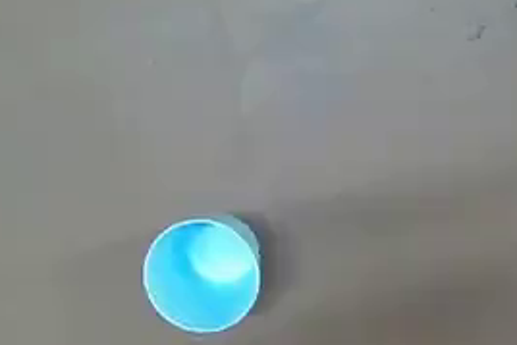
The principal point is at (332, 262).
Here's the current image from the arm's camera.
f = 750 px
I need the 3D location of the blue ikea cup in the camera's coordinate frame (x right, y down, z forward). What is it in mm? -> (-96, 1, 559)
